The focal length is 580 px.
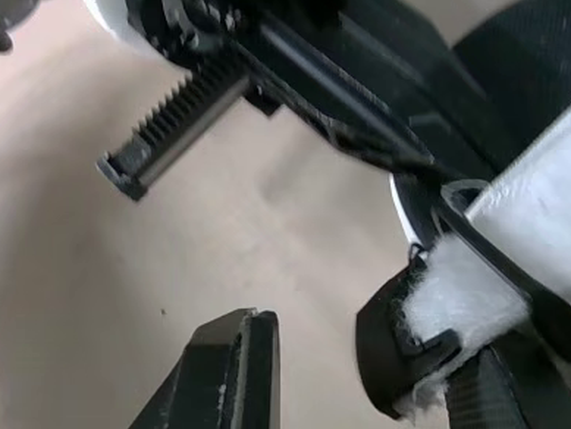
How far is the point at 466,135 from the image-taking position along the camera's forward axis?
107 mm

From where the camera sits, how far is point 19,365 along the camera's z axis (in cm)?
22.6

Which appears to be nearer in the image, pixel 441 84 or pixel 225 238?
pixel 441 84

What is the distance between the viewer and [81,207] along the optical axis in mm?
243

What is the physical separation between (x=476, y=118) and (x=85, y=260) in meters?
0.170

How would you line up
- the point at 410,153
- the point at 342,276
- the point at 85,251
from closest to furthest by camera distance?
the point at 410,153 → the point at 342,276 → the point at 85,251

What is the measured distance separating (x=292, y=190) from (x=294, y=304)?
0.039 metres

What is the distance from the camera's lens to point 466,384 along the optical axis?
76 mm

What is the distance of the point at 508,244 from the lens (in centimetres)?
8.2

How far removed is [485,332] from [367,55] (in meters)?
0.065

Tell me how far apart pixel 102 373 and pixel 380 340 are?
0.145m

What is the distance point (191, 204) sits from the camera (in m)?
0.208

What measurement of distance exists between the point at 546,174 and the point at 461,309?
2.4 cm

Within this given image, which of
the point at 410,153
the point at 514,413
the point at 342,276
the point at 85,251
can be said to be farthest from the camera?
the point at 85,251

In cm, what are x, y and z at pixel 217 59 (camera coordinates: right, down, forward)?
(-1.7, -3.9, 14.9)

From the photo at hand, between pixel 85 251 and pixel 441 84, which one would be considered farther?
pixel 85 251

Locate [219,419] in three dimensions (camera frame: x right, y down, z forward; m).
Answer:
(-0.008, 0.023, 0.064)

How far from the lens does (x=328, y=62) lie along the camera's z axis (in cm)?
11.8

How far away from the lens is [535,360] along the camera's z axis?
0.068 metres

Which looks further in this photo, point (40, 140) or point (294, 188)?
point (40, 140)

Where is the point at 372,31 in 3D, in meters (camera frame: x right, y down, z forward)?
(0.017, -0.036, 0.118)

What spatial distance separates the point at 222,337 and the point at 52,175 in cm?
21.0

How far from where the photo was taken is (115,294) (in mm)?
211
